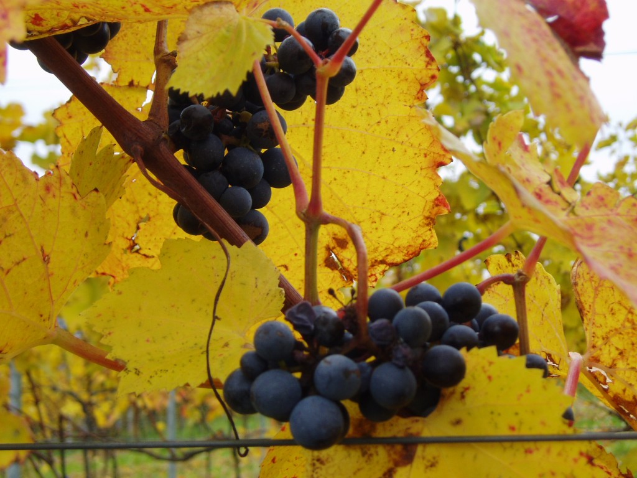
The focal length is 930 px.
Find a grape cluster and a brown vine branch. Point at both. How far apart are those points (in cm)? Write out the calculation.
Grape cluster: pixel (366, 364), depth ~ 23.2 cm
Brown vine branch: pixel (147, 146), depth ~ 29.8 cm
Difference across the image ~ 9.0 cm
Depth difference = 29.8 - 23.2 = 6.6 cm
Total distance = sqrt(difference across the image**2 + depth difference**2) = sqrt(9.0**2 + 6.6**2) = 11.2 cm
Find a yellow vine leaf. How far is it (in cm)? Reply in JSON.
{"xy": [186, 313], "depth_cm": 26.7}
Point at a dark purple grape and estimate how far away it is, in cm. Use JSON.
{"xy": [317, 422], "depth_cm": 22.0}
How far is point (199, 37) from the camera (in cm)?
24.7
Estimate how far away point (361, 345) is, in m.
0.232
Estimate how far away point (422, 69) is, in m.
0.354
